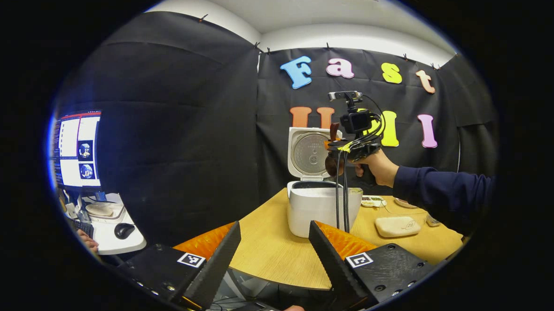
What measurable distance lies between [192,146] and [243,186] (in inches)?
18.41

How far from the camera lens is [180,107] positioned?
613 millimetres

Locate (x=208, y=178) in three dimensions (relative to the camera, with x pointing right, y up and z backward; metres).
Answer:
(-0.393, -0.150, -0.785)

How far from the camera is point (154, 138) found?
1.710ft

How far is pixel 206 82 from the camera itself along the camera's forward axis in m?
0.71

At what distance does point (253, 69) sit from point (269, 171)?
0.93 m

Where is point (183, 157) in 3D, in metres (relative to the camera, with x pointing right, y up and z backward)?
(-0.479, -0.008, -0.662)

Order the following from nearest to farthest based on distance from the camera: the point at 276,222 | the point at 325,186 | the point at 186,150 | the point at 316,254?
the point at 316,254, the point at 276,222, the point at 325,186, the point at 186,150

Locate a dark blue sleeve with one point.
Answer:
[443, 189]

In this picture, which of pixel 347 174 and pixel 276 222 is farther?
pixel 347 174

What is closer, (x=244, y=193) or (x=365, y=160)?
(x=365, y=160)

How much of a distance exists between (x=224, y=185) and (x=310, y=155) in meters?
0.57

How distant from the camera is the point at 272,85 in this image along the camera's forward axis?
105.9 centimetres

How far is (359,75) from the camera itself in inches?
33.31

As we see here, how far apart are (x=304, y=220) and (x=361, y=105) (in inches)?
37.05

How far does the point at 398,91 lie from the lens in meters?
0.74

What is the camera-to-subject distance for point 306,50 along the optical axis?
37.83 inches

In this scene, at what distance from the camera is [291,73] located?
3.354 ft
